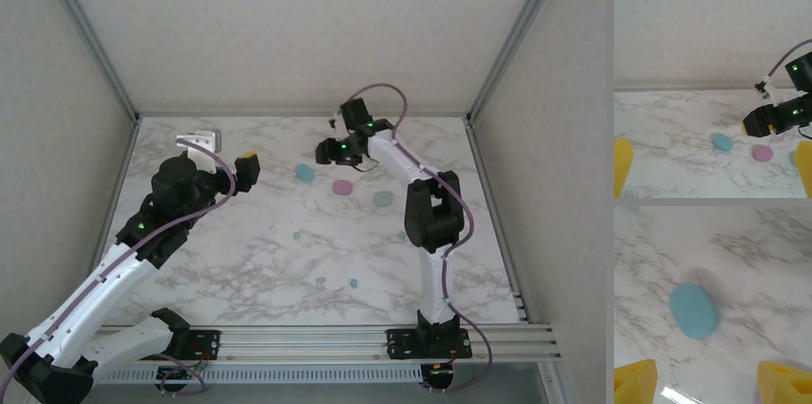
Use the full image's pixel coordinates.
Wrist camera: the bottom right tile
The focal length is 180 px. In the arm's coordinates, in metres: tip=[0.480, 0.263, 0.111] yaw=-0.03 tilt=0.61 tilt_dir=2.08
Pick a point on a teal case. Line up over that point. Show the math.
Teal case: pixel (693, 310)
Spot straight below the gripper: (739, 340)
Error right in the picture ≈ -0.041 m
Error up in the picture ≈ 0.031 m
Picture right, in the arm's axes = (cos(yaw), sin(yaw)) = (cos(-0.03), sin(-0.03)) = (1.000, -0.030)
Picture up, in the arm's axes = (-sin(yaw), cos(yaw)) = (0.030, 1.000)
Move = error right × picture right + error up × picture up = -0.041 × (1.000, -0.030) + 0.031 × (0.030, 1.000) = (-0.040, 0.032) m
Goal = tip + move = (0.480, 0.263) + (-0.040, 0.032) = (0.440, 0.295) m
Distance to move = √((-0.040)² + 0.032²) = 0.051 m
Lined up already (within 0.02 m)? 0.051 ≥ 0.02, so no
